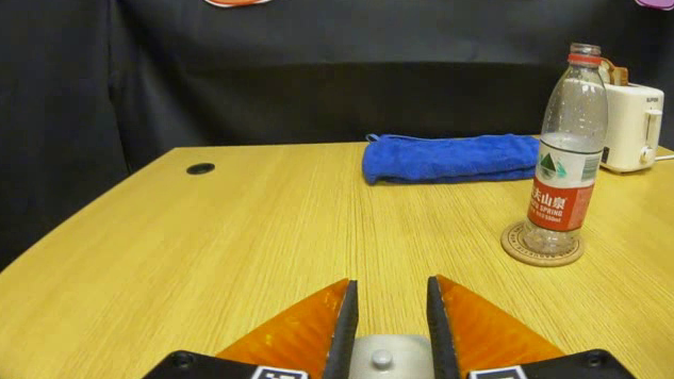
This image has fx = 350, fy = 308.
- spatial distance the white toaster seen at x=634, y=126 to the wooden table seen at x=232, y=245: 57.2 cm
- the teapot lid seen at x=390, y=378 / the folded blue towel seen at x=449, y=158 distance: 42.3 cm
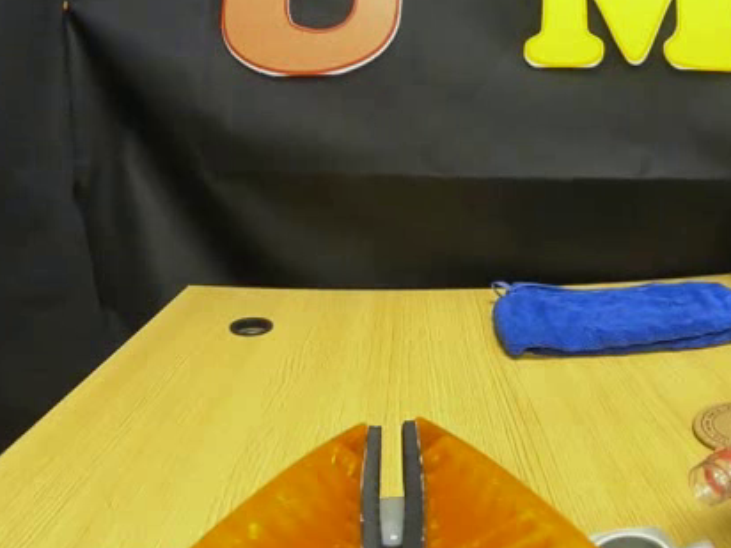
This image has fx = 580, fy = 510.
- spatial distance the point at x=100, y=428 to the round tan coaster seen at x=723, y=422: 52.5 cm
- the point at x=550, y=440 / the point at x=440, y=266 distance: 38.7 cm
